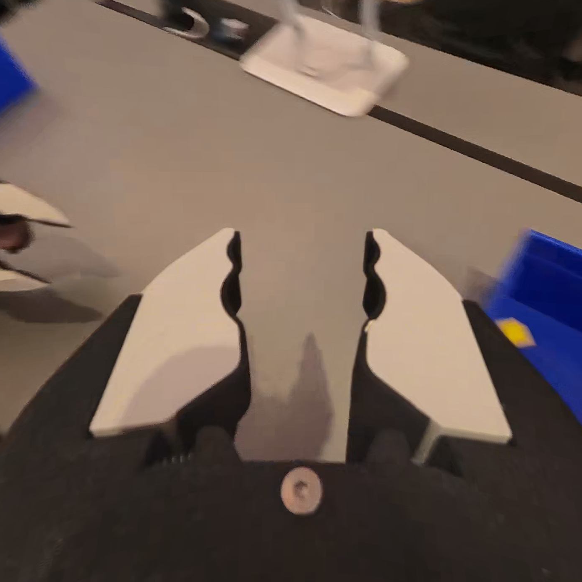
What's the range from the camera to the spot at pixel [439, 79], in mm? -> about 478 millimetres
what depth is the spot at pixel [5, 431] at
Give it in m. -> about 0.378 metres
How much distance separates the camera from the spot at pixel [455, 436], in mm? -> about 63 millimetres
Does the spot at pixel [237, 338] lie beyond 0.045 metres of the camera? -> yes
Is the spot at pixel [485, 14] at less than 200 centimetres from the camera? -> yes
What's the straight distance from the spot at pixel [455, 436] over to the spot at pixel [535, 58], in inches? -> about 55.3 inches
